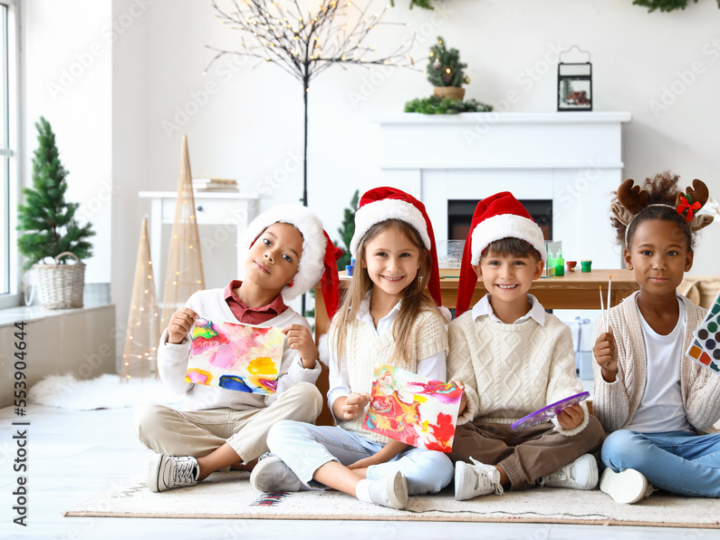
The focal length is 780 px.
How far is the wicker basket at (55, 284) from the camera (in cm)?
350.4
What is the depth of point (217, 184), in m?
3.971
